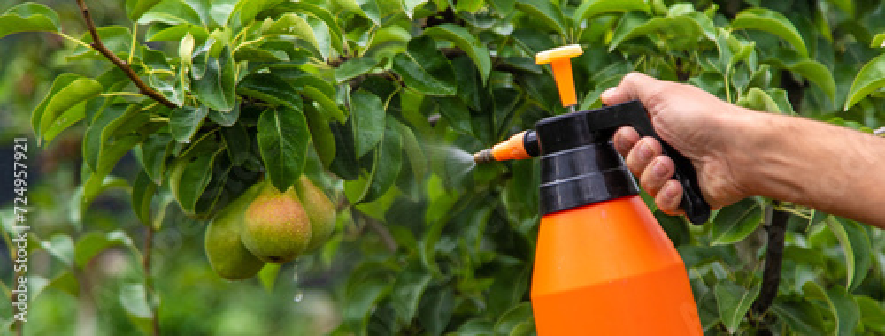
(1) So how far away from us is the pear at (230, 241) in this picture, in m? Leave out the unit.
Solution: 1.106
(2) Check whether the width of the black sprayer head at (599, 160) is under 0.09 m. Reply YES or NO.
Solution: YES
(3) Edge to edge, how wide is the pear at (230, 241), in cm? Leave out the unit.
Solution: 5.0
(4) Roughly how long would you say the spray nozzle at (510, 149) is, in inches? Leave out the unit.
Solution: 1.8
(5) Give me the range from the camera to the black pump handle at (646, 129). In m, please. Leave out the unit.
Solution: 0.910
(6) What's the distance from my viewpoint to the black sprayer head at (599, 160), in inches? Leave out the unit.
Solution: 34.9
